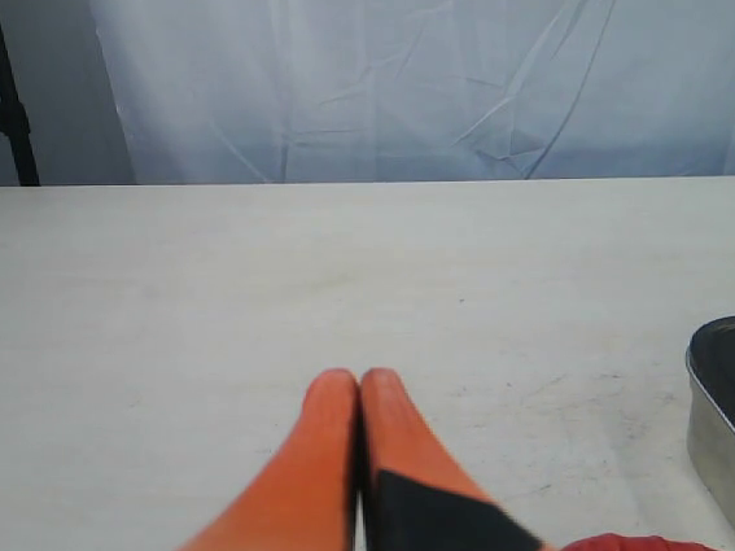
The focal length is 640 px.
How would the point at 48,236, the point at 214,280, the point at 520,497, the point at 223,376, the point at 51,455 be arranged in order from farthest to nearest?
the point at 48,236, the point at 214,280, the point at 223,376, the point at 51,455, the point at 520,497

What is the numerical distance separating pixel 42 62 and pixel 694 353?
677mm

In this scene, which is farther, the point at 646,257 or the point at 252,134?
the point at 252,134

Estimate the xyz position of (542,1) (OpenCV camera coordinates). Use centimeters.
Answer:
(18.1, -28.4, 66.2)

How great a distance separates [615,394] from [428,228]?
24.7 centimetres

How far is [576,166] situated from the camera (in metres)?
0.76

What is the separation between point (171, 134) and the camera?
2.377 ft

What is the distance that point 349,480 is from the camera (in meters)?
0.09

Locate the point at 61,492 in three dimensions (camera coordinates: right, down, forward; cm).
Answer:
(-16.3, 11.5, 34.5)

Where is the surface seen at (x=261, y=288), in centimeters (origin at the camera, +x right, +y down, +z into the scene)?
(-8.6, 1.0, 51.5)

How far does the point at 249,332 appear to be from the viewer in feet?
1.52

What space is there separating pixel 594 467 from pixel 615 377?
3.19 inches

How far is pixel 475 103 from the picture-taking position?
716 millimetres

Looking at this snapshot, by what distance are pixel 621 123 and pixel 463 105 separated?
0.18 meters

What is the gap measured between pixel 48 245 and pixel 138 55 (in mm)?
234

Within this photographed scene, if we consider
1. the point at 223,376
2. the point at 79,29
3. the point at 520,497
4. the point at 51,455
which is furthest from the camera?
the point at 79,29

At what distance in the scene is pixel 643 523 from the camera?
12.85 inches

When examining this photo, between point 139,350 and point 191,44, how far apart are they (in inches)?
14.75

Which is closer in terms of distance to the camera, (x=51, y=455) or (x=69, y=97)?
(x=51, y=455)

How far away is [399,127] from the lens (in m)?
0.73

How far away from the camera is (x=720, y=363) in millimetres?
319

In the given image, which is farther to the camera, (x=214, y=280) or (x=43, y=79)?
(x=43, y=79)

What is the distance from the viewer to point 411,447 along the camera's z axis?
89 millimetres
